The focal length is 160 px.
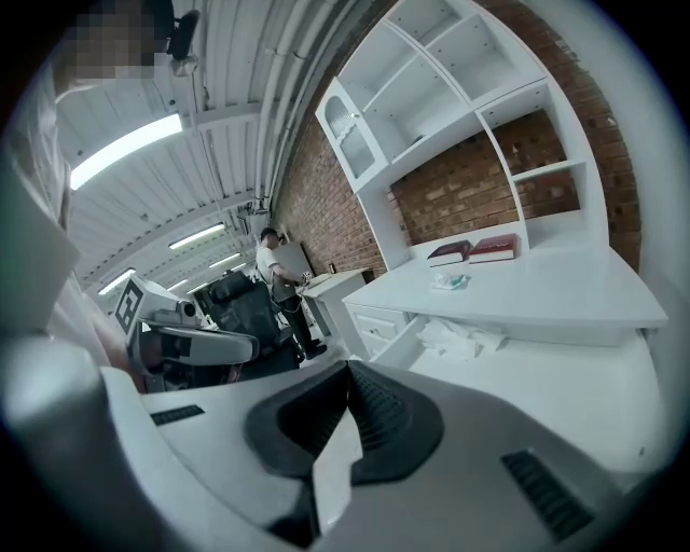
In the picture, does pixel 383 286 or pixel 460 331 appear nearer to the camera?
pixel 460 331

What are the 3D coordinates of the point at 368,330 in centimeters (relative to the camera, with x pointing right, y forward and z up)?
(9.2, 74.0, -24.2)

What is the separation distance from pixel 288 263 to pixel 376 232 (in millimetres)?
2115

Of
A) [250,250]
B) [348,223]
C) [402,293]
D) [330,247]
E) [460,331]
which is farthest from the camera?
[250,250]

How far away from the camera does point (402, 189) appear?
3.192 feet

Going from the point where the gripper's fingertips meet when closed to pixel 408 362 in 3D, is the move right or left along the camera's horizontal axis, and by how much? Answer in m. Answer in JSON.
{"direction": "right", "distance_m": 0.175}

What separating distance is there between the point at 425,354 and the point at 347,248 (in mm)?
1520

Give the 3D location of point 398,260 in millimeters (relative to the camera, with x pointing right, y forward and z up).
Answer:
(323, 1024, 120)

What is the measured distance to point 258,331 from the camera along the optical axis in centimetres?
112.4

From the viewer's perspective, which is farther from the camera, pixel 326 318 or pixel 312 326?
pixel 312 326

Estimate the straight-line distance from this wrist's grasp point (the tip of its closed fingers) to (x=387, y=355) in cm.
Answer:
34.5

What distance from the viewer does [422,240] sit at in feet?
3.422

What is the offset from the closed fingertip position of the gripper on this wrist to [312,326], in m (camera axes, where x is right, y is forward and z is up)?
(-0.617, 2.596, -0.759)

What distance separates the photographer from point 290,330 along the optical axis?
0.987 metres

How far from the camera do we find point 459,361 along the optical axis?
333 millimetres

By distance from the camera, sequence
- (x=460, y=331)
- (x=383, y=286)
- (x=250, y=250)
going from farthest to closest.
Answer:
(x=250, y=250), (x=383, y=286), (x=460, y=331)

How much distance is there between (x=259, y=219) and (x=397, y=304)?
4.042 m

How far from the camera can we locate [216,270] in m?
3.647

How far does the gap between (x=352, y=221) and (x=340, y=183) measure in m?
0.383

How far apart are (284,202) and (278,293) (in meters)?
2.021

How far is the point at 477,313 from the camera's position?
0.293 meters

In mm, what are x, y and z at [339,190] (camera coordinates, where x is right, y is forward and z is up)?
(-92, 1474, 868)

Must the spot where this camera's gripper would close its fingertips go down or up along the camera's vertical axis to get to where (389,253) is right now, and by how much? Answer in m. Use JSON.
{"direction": "up", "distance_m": 0.209}

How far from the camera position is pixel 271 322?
1162 mm

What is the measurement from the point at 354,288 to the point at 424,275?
3.097ft

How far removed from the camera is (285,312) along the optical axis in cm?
166.3
